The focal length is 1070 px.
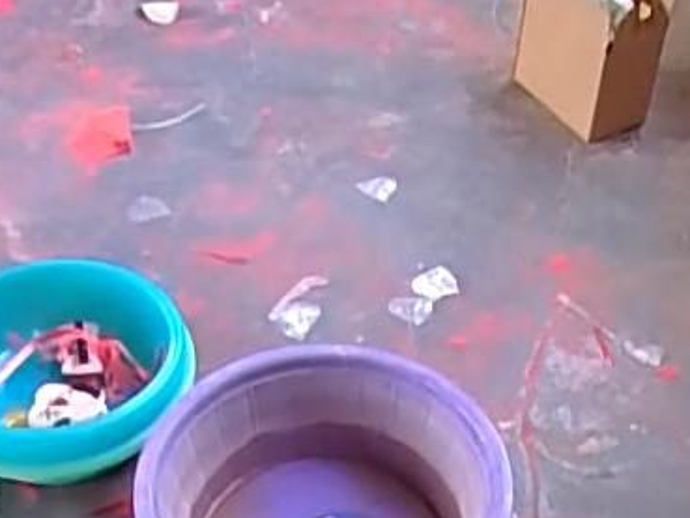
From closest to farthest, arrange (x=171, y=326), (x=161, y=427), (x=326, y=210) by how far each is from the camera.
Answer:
(x=161, y=427), (x=171, y=326), (x=326, y=210)

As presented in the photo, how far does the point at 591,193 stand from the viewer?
1.302 metres

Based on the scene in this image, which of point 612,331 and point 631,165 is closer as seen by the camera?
point 612,331

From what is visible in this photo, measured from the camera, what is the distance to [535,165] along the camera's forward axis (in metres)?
1.331

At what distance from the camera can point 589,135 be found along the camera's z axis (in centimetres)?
139.0

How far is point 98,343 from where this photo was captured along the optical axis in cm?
103.5

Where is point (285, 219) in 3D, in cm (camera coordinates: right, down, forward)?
(-7.0, -4.6, 126.7)

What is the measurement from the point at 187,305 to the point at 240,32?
1.813 ft

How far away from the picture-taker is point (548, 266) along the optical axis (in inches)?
47.54

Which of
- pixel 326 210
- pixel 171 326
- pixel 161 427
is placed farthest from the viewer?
pixel 326 210

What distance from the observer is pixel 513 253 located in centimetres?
121.5

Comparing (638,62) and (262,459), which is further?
(638,62)

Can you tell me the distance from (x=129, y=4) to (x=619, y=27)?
865mm

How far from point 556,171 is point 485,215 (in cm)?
12.8

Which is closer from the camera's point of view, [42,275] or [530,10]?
[42,275]

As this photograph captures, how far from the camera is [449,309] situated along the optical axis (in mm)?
1156

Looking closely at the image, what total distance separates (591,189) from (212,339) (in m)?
0.500

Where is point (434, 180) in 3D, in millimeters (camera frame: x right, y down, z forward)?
(110, -96, 1317)

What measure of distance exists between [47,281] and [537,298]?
51.6 centimetres

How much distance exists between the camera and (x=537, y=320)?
1.145m

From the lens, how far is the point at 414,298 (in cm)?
115.1

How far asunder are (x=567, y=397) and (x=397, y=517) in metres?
0.227

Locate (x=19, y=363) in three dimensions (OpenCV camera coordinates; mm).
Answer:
(-320, 103, 1054)
